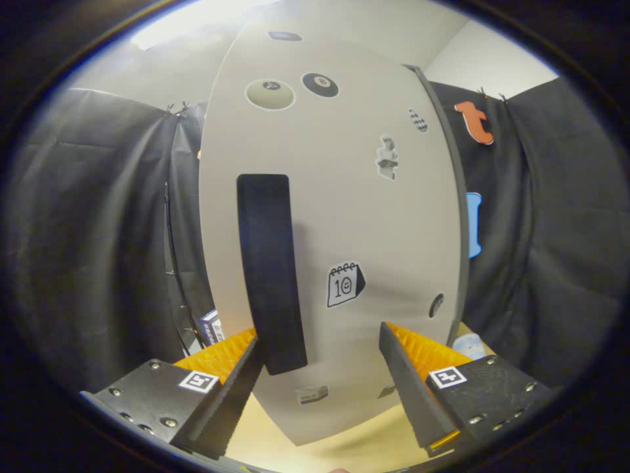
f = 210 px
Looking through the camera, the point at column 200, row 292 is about 0.847 m away.
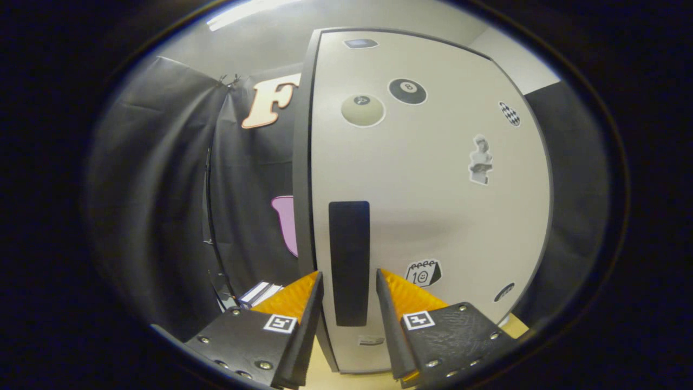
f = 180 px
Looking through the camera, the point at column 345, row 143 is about 0.150 m away.
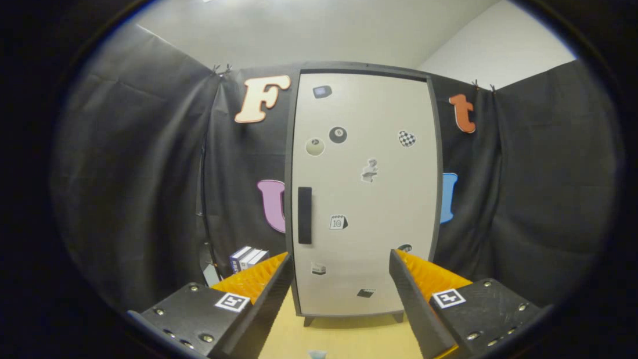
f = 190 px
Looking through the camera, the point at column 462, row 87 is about 0.835 m away.
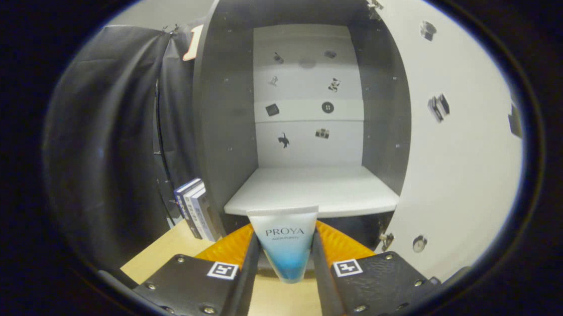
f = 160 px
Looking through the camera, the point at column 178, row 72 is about 0.649 m away.
